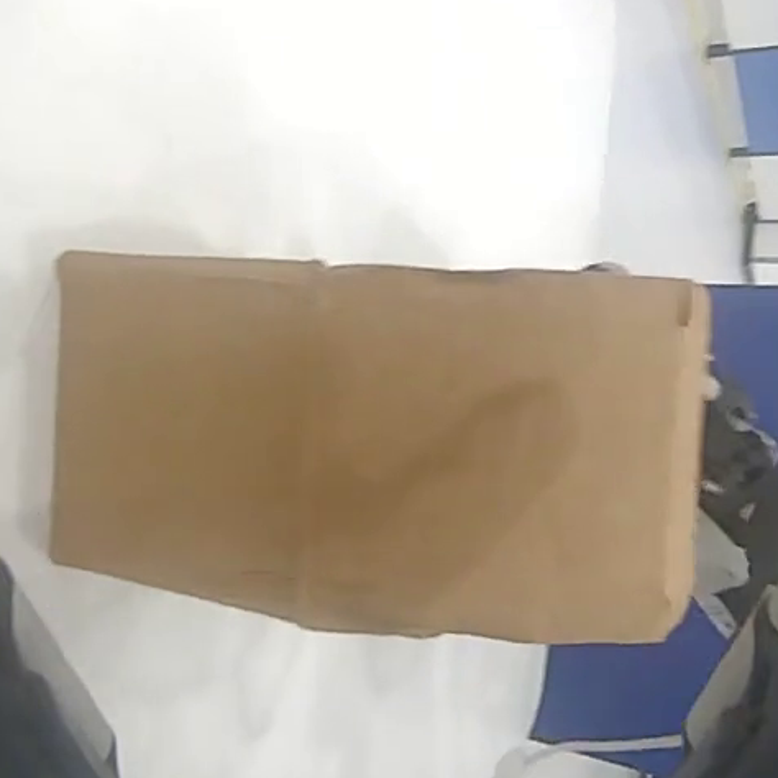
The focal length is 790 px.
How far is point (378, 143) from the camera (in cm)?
33.1
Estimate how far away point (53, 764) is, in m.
0.07
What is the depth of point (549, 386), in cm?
14.9
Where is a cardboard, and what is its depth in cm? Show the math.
Location: (347, 448)
Opposite edges: (371, 630), (385, 267)
Size in pixels = √((385 − 371)² + (630 − 267)²) = 363 px
Actual size ≈ 7.5 cm
Distance = focal length × actual size / size in pixels = 790 × 7.5 / 363 = 16.3 cm
